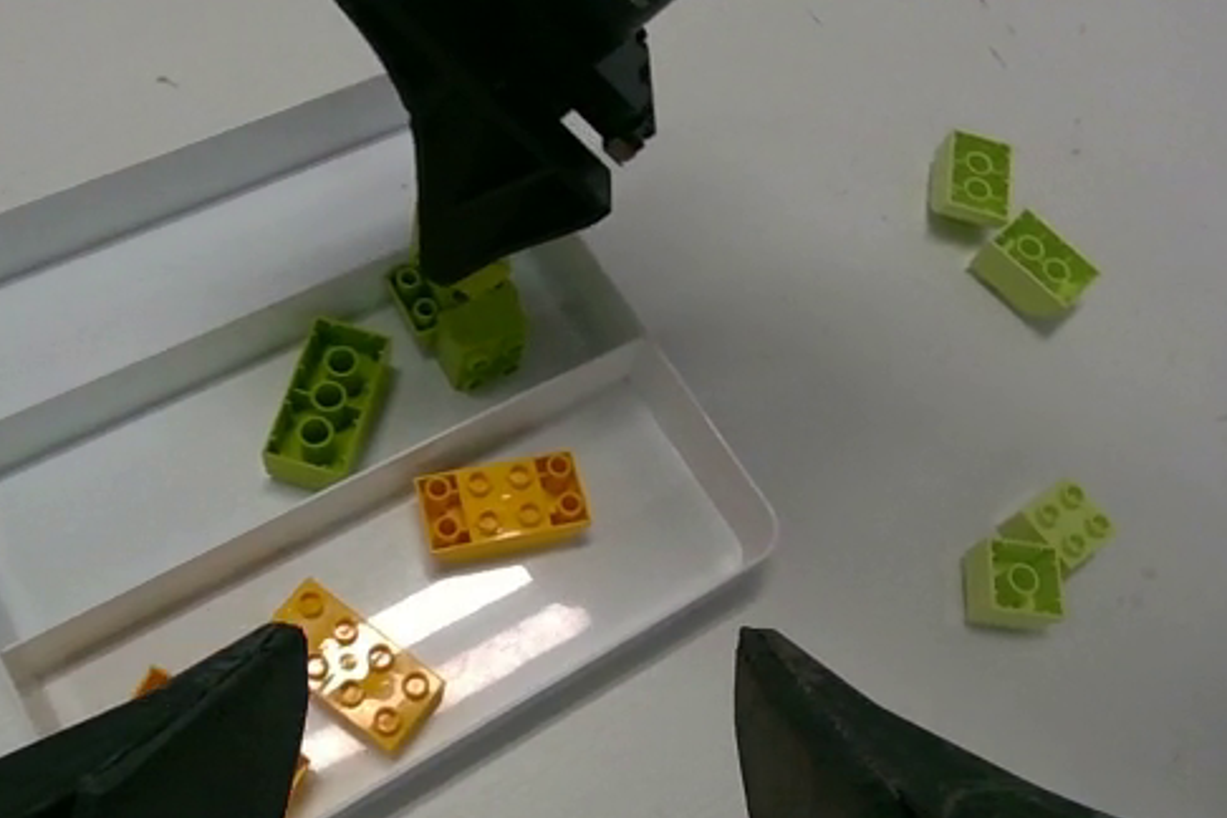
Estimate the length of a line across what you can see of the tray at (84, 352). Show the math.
Actual span ≈ 27.5 cm
Edges: (120, 172), (481, 752)
Apparent span = sqrt((481 - 120)^2 + (752 - 172)^2) = 683 px
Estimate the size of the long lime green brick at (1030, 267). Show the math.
Actual span ≈ 4.9 cm
Edges: (994, 236), (1072, 304)
Apparent span = sqrt((1072 - 994)^2 + (304 - 236)^2) = 103 px
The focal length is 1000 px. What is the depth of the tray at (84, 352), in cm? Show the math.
Distance = focal length * actual span / apparent span = 1000 * 27.5 / 683 = 40.3 cm
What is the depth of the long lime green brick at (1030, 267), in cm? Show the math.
Distance = focal length * actual span / apparent span = 1000 * 4.9 / 103 = 47.6 cm
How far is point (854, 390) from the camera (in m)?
0.447
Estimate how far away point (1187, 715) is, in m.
0.415
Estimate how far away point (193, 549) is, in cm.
37.6
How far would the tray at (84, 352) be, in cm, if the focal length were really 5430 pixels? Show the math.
Distance = focal length * actual span / apparent span = 5430 * 27.5 / 683 = 218.6 cm
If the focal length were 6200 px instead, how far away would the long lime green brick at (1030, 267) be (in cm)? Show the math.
Distance = focal length * actual span / apparent span = 6200 * 4.9 / 103 = 295.0 cm
